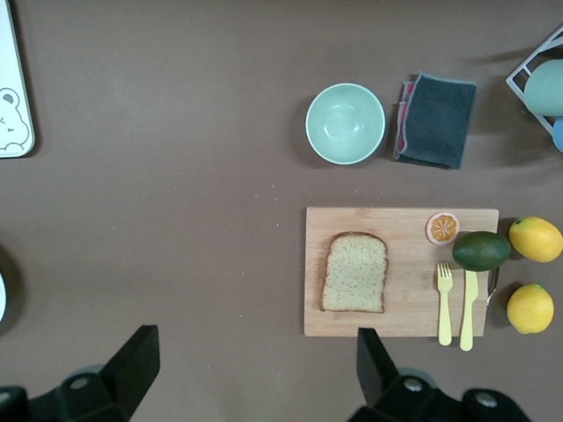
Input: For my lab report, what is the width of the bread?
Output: 10.1 cm
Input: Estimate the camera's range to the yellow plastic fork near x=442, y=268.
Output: 58.7 cm
